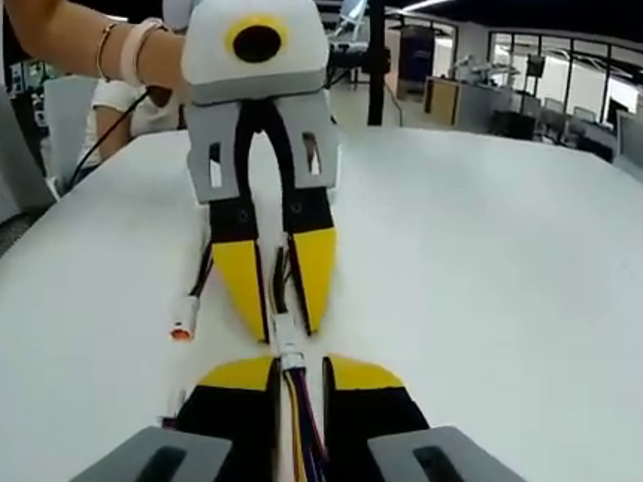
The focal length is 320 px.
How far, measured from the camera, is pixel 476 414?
0.373 feet

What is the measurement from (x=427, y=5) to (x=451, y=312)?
278.91 inches

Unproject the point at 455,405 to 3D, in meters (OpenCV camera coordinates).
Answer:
(0.061, 0.074, 0.119)

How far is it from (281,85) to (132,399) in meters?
0.173

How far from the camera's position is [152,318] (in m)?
0.151

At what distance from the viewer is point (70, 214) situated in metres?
0.239

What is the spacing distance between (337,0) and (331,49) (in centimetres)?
637.7

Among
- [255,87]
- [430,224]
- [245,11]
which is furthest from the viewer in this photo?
[430,224]

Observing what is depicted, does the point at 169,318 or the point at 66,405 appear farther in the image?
the point at 169,318

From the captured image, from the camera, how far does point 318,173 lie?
0.165 m

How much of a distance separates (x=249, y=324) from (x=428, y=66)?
6.578 meters

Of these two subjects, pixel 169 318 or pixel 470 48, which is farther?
pixel 470 48

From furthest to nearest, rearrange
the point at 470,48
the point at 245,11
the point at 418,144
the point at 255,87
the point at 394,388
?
the point at 470,48, the point at 418,144, the point at 255,87, the point at 245,11, the point at 394,388

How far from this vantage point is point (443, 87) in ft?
14.847

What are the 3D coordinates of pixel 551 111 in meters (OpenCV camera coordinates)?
(4.103, -2.150, 4.092)

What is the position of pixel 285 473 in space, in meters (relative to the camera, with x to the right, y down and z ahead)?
(-0.011, 0.087, 0.093)

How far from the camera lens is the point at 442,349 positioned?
0.147 meters

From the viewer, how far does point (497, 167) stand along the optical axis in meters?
0.410

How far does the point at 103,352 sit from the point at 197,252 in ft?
0.322

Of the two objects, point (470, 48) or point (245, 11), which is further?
point (470, 48)

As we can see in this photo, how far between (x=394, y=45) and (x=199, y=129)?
6401 mm

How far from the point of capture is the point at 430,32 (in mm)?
5041

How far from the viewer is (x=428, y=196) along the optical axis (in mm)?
304
